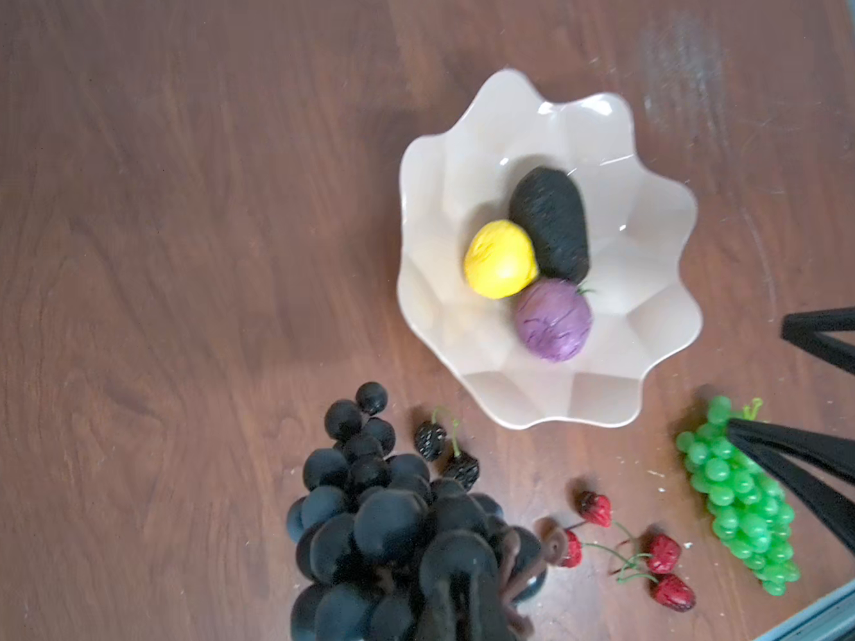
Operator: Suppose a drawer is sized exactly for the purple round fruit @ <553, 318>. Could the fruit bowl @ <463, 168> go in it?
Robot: no
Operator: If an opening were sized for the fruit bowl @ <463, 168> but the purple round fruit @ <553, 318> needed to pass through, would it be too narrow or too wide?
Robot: too wide
